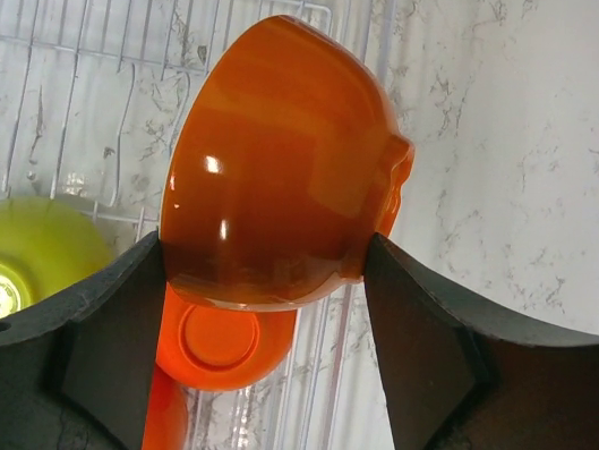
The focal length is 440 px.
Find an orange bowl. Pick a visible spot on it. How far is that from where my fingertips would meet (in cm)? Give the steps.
Where the fingertips would meet: pixel (266, 243), depth ≈ 14.9 cm
Orange bowl: pixel (292, 160), depth ≈ 12.8 cm
Ahead = object depth - fingertip depth = 12.8 - 14.9 = -2.1 cm
Right of the fingertips ≈ 0.8 cm
Down from the fingertips ≈ -2.7 cm
Distance = √(ahead² + right² + down²) = √((-2.1)² + 0.8² + (-2.7)²) = 3.5 cm
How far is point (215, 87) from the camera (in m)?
0.13
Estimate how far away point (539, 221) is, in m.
0.36
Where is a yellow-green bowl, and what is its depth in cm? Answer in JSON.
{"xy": [18, 251], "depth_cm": 24.4}
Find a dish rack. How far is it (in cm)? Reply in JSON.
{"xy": [71, 30], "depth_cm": 32.2}
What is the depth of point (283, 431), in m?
0.34
